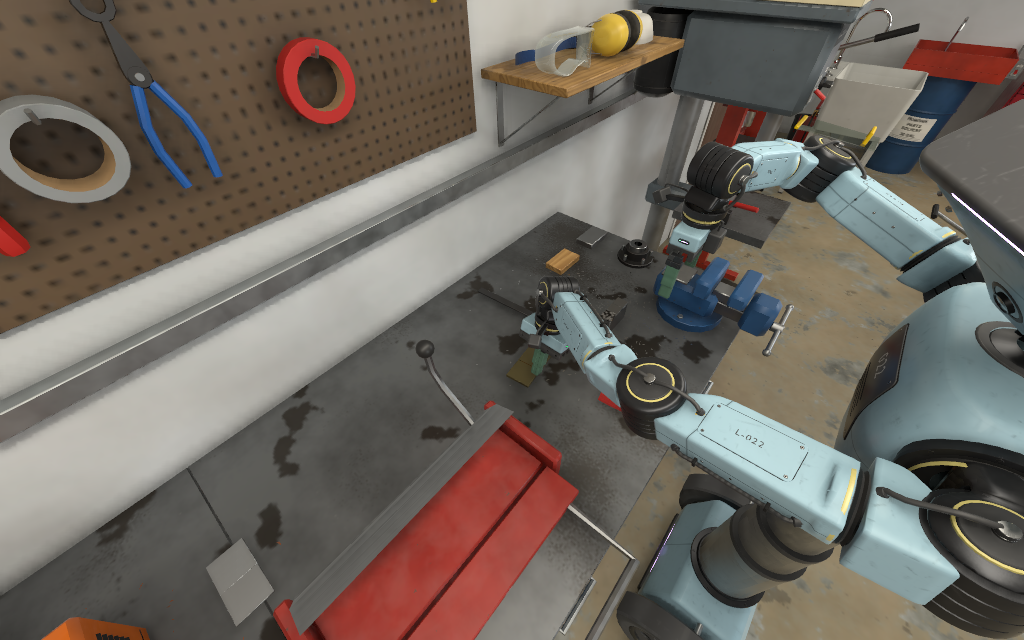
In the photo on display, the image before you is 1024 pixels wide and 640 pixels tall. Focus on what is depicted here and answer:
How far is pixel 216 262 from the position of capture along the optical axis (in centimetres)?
64.3

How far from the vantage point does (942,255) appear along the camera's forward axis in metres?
0.600

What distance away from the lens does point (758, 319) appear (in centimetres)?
90.0

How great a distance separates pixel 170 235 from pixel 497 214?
0.780 meters

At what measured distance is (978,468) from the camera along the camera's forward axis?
0.371 m

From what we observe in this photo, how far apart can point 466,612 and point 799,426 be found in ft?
6.137

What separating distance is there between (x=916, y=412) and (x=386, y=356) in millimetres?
932

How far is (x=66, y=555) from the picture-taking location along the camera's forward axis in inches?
26.14

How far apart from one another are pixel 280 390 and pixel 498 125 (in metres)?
0.828

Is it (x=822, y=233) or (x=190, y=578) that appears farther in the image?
(x=822, y=233)

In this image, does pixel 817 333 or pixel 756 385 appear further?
pixel 817 333

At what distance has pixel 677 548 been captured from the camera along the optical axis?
119.7 cm

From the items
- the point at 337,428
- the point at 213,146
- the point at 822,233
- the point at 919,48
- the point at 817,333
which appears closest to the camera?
the point at 213,146

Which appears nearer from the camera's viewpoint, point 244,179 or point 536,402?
point 244,179

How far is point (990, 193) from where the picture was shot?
1.141 feet

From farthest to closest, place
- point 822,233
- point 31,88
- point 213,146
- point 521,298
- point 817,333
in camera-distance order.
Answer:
point 822,233 > point 817,333 > point 521,298 > point 213,146 > point 31,88

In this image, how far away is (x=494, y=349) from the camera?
970 millimetres

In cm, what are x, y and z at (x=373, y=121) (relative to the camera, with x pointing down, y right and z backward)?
(-37.3, -26.0, -72.1)

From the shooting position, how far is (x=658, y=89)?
128.8 centimetres

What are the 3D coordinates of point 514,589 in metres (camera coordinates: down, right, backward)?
(0.436, 0.004, -0.620)

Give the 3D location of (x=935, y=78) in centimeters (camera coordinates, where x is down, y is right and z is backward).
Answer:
(-191.3, 335.4, -304.0)

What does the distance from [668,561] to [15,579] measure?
1449mm

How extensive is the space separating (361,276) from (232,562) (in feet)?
1.891
